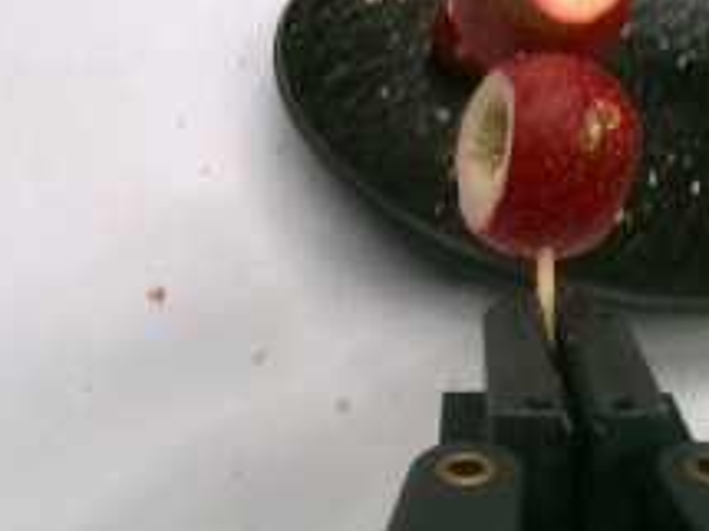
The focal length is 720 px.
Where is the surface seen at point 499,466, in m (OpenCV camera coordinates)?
(0.014, 0.020, 0.069)

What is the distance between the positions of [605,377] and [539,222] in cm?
2.3

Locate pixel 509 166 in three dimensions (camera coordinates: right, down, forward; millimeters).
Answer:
(20, -12, 89)

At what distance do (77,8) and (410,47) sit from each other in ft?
0.40

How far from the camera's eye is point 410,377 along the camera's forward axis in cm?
17.2

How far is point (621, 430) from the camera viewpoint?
0.232ft

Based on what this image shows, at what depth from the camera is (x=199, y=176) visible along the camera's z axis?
0.720ft

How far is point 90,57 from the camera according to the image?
258 millimetres

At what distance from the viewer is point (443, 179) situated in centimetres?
20.0

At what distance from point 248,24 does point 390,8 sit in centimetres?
5.3

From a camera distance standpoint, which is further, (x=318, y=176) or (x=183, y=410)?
(x=318, y=176)

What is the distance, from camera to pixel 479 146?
9.8cm

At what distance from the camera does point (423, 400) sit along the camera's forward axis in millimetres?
168

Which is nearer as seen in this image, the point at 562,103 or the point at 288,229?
the point at 562,103

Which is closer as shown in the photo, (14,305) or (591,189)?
(591,189)

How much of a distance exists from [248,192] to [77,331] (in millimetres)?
61

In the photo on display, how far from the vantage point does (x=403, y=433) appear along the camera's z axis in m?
0.16
